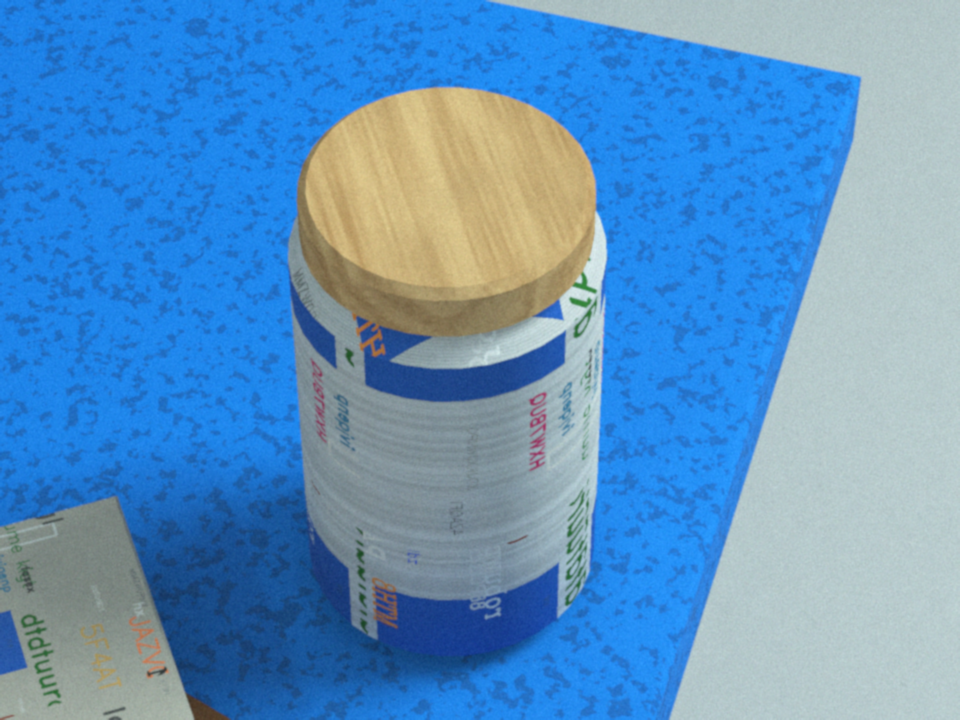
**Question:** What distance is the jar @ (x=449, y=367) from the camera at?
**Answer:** The camera is 61.5 centimetres from the jar @ (x=449, y=367).

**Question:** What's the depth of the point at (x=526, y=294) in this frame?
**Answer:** 60.9 centimetres, roughly.

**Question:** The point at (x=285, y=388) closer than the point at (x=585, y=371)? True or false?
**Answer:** False.

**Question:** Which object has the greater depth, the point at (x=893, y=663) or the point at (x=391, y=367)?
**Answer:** Farther: the point at (x=893, y=663)

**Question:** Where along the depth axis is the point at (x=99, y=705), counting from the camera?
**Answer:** 65.4 centimetres.

